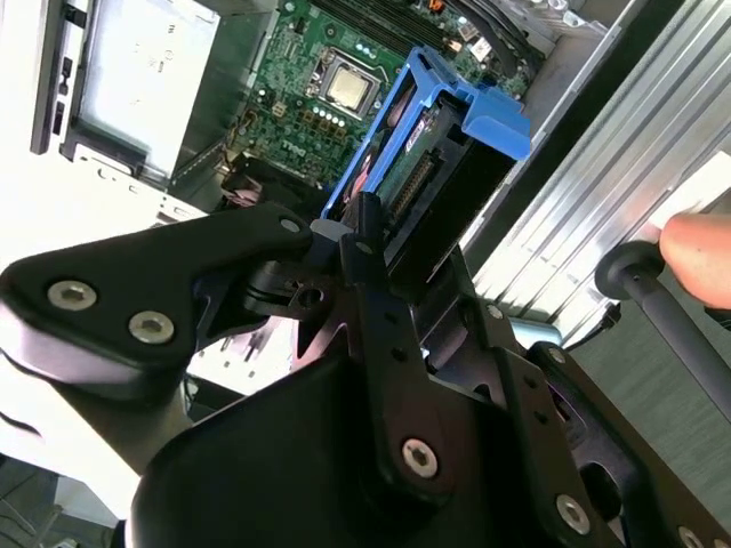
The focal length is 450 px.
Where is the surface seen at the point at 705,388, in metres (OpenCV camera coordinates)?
(0.363, 0.125, 0.476)

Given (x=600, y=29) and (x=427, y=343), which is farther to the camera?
(x=600, y=29)

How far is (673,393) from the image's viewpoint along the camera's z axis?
5.841ft

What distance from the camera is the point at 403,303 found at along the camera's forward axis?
101mm

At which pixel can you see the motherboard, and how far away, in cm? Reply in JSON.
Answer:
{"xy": [324, 81], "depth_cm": 44.8}

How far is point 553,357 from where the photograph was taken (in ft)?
0.391

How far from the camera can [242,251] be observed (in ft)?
0.313

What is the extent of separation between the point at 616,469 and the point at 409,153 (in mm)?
103

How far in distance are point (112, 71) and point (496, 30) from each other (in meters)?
0.295

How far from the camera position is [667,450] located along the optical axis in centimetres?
194.1

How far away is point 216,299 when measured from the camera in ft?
0.317

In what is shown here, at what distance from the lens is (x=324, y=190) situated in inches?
18.92

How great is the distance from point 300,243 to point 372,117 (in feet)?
1.265

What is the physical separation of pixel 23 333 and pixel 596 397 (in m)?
0.117

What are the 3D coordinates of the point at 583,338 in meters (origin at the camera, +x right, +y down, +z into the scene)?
(0.297, 0.091, 0.611)

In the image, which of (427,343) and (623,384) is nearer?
(427,343)

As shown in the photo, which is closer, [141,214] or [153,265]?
[153,265]

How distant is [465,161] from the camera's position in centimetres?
12.6
